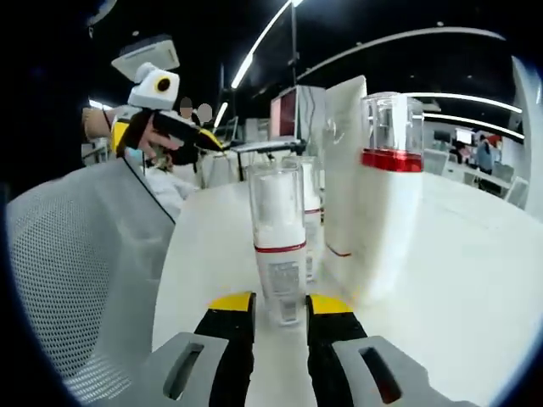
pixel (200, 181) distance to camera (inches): 72
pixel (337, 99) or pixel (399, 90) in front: pixel (337, 99)
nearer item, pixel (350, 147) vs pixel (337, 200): pixel (350, 147)
